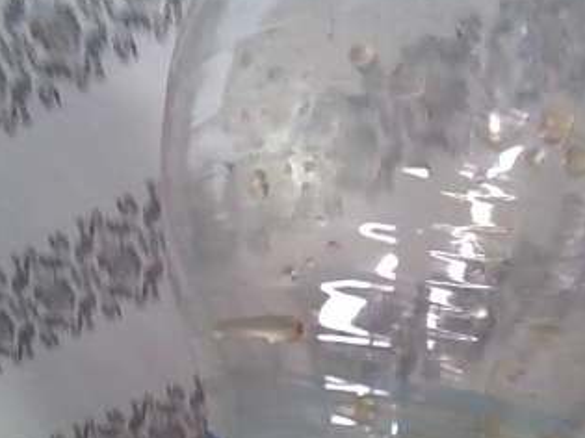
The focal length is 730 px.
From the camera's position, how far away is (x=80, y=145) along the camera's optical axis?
0.47m

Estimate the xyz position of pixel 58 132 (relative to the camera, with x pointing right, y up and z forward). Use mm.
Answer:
(-141, 51, 475)

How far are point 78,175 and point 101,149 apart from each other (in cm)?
2.5

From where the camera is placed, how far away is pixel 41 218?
50.3 cm

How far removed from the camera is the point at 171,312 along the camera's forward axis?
0.51m

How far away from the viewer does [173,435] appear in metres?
0.56

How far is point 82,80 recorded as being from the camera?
0.46 m

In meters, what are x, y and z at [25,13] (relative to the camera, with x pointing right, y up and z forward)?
(-0.149, 0.114, 0.449)

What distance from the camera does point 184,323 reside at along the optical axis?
512 mm

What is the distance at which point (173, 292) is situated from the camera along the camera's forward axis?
504 millimetres

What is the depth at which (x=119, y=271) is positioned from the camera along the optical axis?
50.6cm

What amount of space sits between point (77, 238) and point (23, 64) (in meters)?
0.11

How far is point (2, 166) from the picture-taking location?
19.44 inches

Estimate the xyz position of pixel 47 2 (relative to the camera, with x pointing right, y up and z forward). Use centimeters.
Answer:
(-13.5, 11.9, 44.4)

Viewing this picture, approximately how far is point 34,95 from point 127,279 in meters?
0.13
